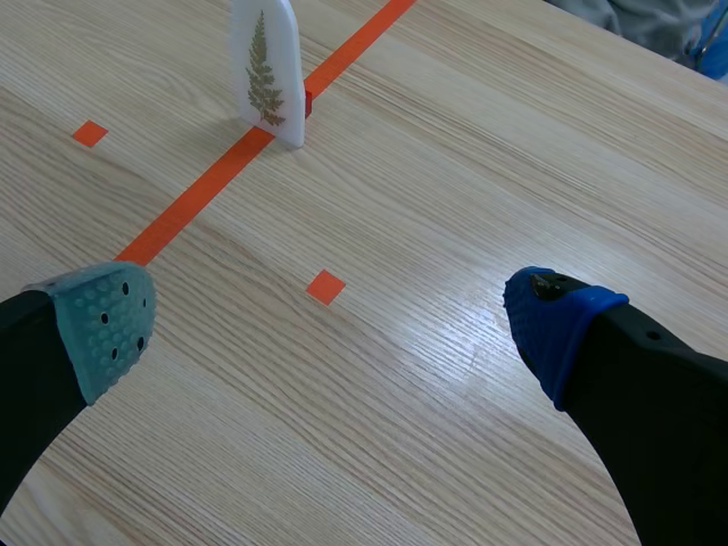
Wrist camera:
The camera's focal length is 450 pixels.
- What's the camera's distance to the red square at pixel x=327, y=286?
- 30.3cm
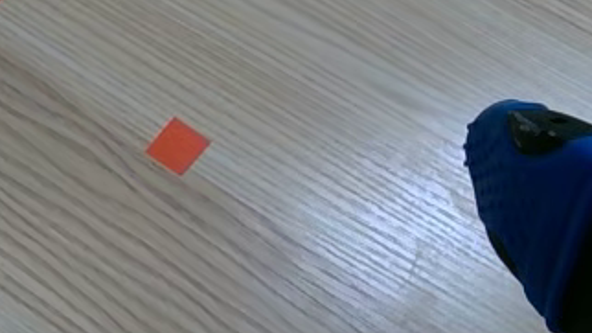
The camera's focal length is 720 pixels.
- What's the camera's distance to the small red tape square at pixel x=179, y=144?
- 30.5cm
